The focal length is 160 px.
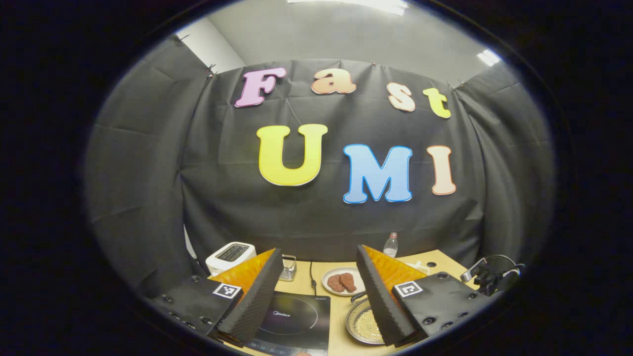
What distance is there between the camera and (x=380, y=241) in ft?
2.331

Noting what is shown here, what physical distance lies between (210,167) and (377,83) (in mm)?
1163

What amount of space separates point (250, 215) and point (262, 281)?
71.0cm

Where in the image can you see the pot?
[361, 321]

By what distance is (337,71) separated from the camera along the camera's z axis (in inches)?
32.71

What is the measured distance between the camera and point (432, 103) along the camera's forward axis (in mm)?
762

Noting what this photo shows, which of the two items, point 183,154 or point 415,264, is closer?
point 415,264

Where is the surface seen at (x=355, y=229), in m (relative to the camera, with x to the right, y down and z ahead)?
(0.193, 0.274, 0.716)

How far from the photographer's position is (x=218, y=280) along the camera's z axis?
0.070 meters

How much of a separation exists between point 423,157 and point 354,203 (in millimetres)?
489

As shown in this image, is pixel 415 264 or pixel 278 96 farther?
pixel 278 96

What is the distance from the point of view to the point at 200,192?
2.356ft

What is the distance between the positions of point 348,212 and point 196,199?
33.63 inches

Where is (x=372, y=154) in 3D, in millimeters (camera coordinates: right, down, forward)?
(279, -142, 738)

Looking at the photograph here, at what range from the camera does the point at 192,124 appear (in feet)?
2.408

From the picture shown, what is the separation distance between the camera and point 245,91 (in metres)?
0.805

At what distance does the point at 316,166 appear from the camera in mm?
737

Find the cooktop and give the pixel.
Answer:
(296,321)
